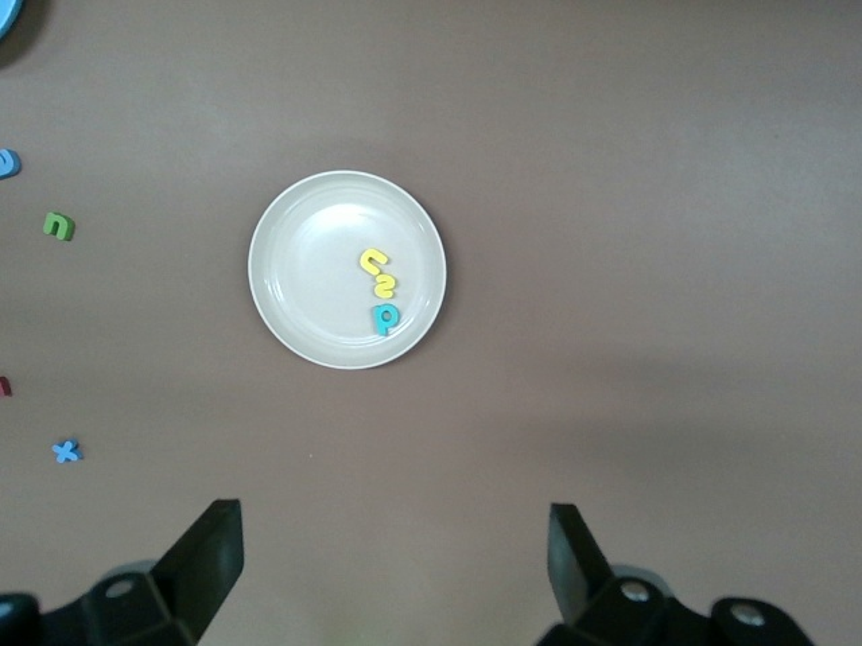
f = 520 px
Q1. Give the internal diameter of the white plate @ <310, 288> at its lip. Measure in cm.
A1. 18.8

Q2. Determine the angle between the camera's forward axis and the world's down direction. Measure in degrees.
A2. 11

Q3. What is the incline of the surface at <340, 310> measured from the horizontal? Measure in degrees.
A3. 0

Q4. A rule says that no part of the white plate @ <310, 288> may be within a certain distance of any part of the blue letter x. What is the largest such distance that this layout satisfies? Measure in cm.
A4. 27.3

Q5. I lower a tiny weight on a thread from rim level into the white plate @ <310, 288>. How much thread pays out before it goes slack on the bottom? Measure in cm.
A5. 2.0

